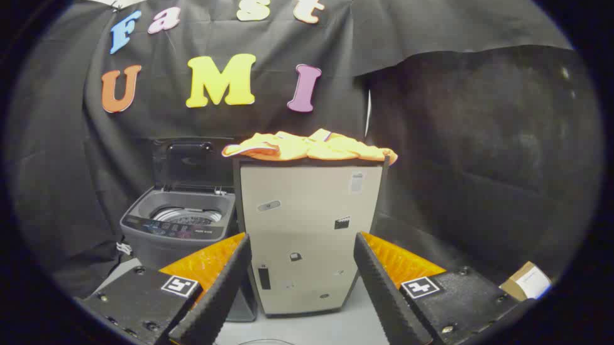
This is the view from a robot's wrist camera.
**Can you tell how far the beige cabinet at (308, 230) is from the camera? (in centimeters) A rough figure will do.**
54 centimeters

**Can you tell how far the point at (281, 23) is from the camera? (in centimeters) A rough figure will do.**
81 centimeters

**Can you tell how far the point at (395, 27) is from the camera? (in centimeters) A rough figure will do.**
54 centimeters

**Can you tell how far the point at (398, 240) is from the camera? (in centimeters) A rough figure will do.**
91 centimeters

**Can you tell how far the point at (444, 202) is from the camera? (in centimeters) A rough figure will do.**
63 centimeters

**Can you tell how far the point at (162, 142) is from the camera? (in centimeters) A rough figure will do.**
62 centimeters

